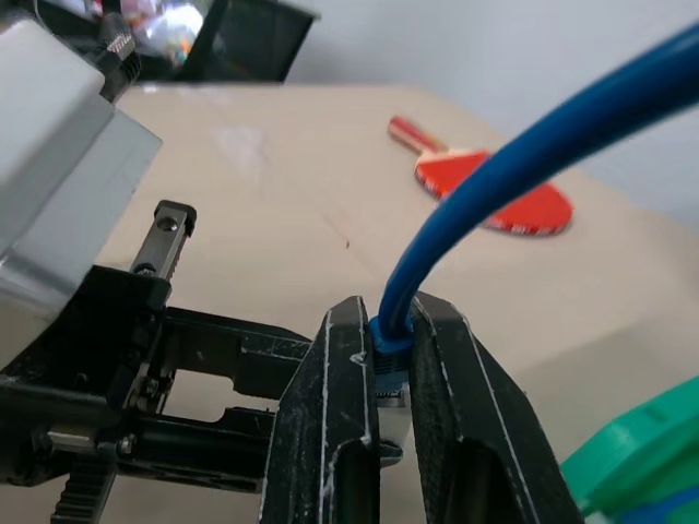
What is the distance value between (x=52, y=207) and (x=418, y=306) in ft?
0.22

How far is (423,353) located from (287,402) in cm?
2.5

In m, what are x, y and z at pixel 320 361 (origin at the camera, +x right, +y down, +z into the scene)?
(-0.004, 0.016, 0.070)

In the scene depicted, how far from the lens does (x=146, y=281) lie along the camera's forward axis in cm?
12.2

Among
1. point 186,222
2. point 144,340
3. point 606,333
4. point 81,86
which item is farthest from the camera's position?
point 606,333

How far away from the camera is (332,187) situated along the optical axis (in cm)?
39.5

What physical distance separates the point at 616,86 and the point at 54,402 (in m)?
0.11

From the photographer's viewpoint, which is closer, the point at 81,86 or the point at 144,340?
the point at 81,86

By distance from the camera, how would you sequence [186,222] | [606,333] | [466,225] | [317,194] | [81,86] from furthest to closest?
[317,194]
[606,333]
[186,222]
[81,86]
[466,225]

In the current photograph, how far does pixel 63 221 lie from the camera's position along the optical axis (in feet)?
0.25

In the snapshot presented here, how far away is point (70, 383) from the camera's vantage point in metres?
0.09

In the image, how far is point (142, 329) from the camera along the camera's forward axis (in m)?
0.11

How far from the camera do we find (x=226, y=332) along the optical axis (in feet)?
0.42

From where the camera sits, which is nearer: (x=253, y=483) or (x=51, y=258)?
(x=51, y=258)

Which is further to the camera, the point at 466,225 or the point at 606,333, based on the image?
the point at 606,333

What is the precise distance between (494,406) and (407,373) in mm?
26

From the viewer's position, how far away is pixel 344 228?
341 mm

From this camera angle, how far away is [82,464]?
0.327ft

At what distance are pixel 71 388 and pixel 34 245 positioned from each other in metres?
0.04

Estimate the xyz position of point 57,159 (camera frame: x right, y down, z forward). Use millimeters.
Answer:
(-50, -18, 75)

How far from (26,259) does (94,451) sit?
2.03 inches

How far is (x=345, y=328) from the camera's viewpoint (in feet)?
0.25

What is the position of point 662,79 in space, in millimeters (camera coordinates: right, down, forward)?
(30, -17, 40)
